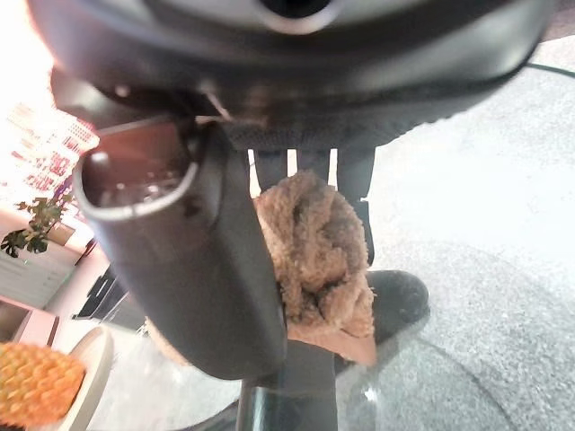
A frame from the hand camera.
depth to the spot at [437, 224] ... 52.6 cm
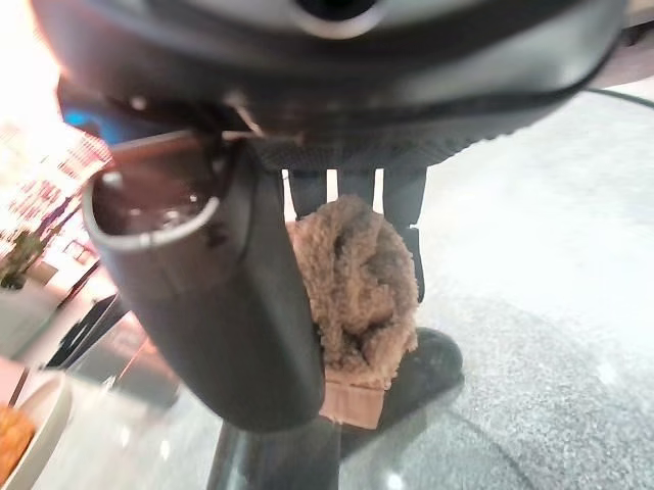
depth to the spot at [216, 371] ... 7.0 cm
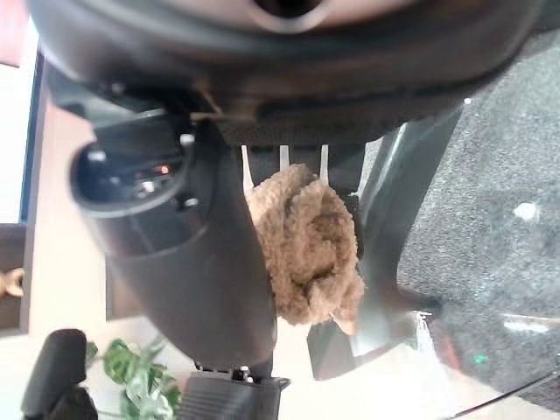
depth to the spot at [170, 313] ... 7.4 cm
